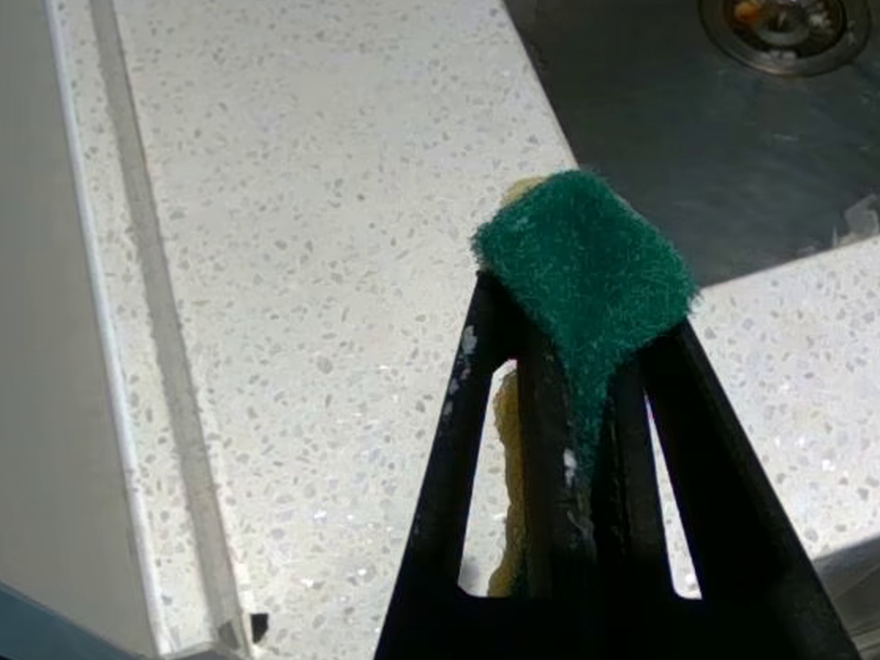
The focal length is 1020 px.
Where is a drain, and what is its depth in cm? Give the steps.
Position in the image: (784, 0)
Endpoints: (700, 11), (868, 11)
Apparent size = 868 - 700 = 168 px
Real size ≈ 12.0 cm
Depth = focal length * real size / apparent size = 1020 * 12.0 / 168 = 72.9 cm
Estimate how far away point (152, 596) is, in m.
0.266
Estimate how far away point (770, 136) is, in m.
0.681
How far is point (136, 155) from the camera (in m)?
0.346
